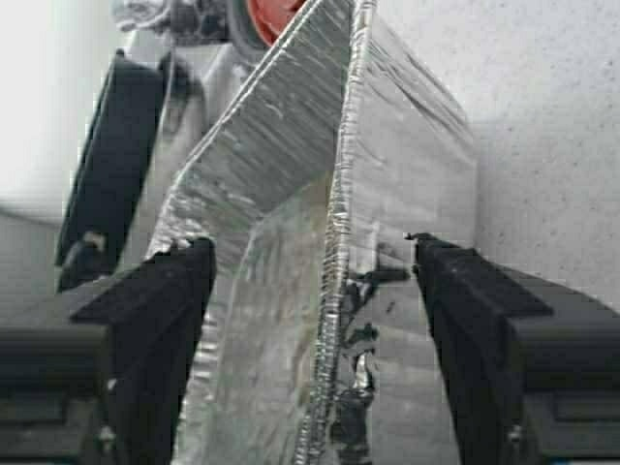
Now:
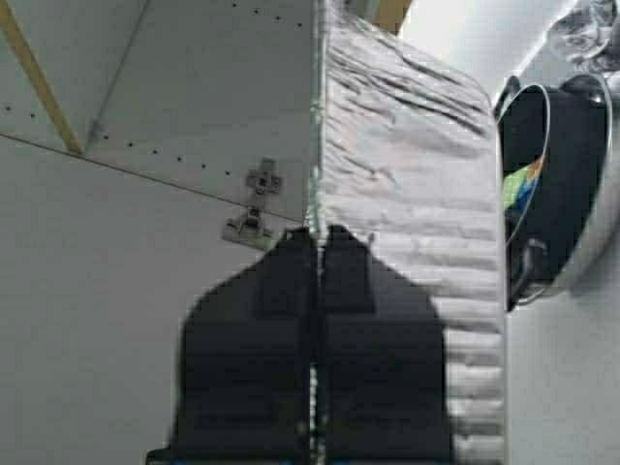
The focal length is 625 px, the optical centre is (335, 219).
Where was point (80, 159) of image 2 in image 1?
out of view
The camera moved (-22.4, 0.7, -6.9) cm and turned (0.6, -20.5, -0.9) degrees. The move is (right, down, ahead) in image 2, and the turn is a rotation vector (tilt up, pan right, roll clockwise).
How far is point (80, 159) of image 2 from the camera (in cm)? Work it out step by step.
In image 1: out of view, so can't triangulate
Depth ~ 70.7 cm
